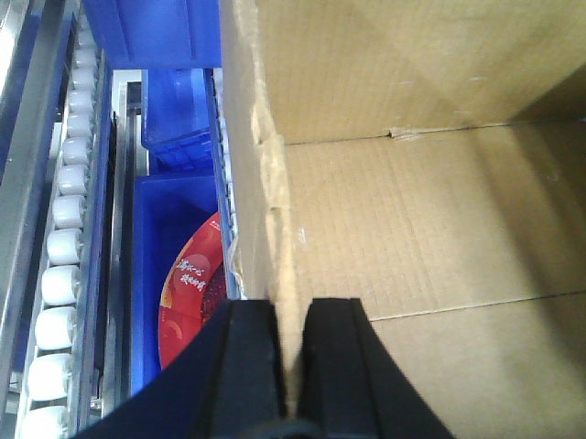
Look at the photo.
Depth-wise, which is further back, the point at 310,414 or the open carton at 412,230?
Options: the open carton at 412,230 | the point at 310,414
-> the open carton at 412,230
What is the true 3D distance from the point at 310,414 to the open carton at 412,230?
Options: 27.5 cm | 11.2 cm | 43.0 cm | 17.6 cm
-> 27.5 cm
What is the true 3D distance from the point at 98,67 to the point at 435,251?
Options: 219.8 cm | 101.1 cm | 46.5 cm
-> 46.5 cm
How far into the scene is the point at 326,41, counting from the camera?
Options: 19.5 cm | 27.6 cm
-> 27.6 cm
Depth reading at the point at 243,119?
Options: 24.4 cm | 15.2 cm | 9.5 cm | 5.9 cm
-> 15.2 cm
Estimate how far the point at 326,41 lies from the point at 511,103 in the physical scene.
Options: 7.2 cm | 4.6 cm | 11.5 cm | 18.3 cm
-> 18.3 cm
